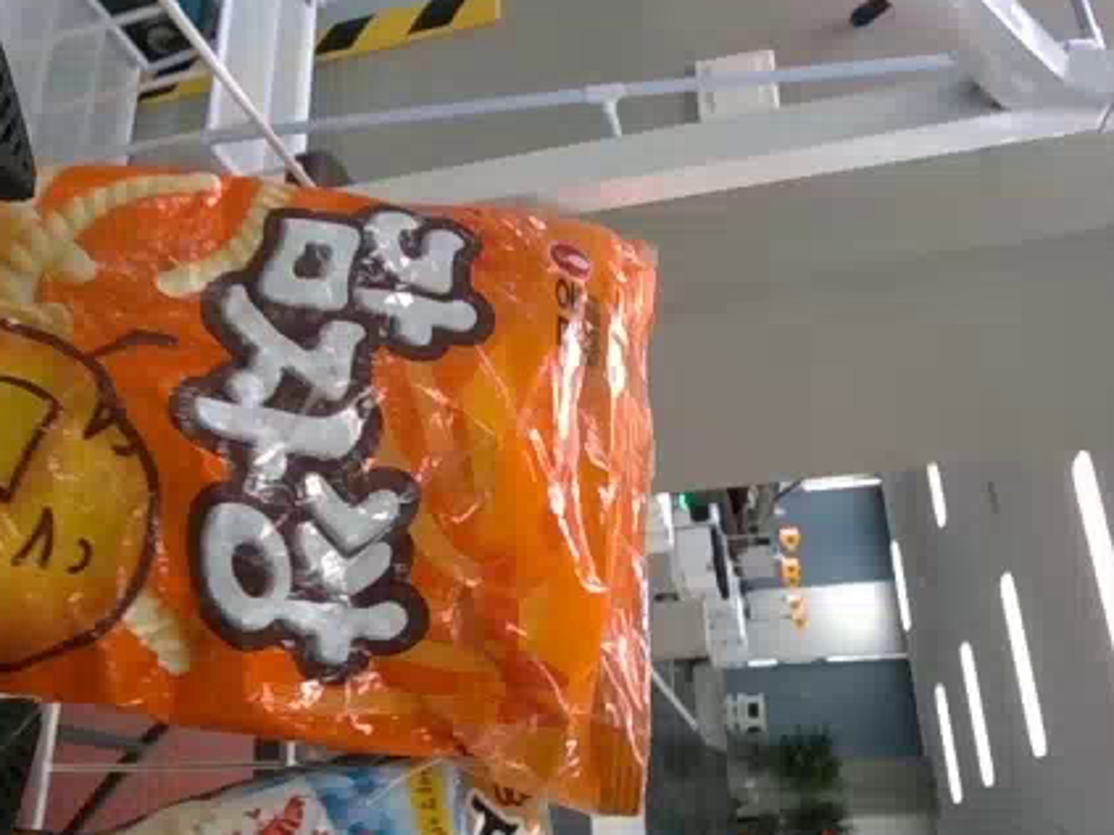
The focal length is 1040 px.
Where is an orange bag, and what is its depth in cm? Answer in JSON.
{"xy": [222, 451], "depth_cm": 23.2}
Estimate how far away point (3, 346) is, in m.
0.234
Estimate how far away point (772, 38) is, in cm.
162.5
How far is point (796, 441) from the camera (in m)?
1.847
